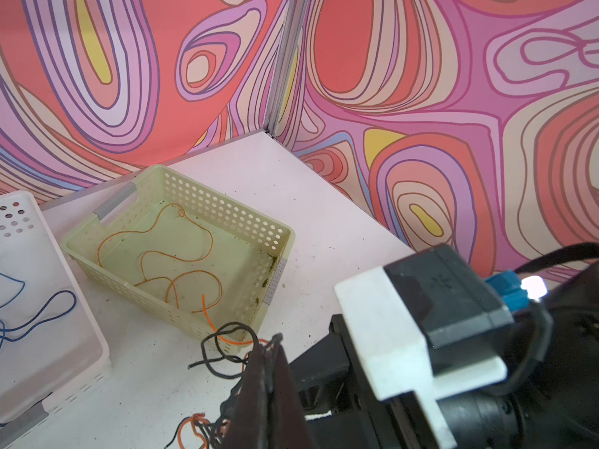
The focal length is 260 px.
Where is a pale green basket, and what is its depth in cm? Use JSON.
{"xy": [253, 241], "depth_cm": 51.1}
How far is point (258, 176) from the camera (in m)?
0.663
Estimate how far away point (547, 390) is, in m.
0.122
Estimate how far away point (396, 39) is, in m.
0.523
